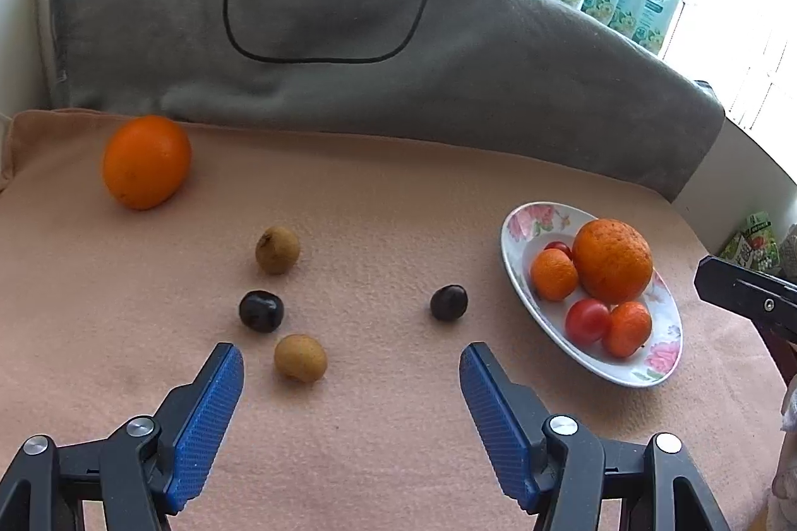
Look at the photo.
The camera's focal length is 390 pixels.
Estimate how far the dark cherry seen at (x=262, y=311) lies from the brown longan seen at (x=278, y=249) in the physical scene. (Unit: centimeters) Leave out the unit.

4.1

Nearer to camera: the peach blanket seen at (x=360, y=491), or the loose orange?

peach blanket

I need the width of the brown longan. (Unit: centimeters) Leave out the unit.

2.7

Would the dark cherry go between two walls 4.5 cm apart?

yes

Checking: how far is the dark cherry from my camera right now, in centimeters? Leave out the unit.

20.0

